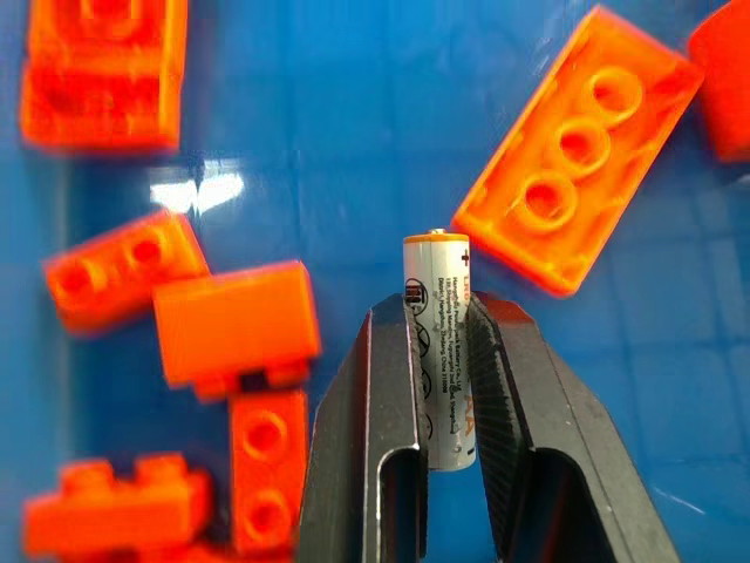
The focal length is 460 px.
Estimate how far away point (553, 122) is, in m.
0.12
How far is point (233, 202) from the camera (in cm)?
12.8
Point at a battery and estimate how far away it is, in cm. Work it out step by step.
Pixel: (435, 275)
Endpoints: (435, 230), (443, 469)
Size in the image = √((443 − 435)² + (469 − 230)²) = 239 px
Actual size ≈ 5.0 cm
Depth = focal length × actual size / size in the image = 460 × 5.0 / 239 = 9.6 cm
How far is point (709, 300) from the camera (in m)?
0.12
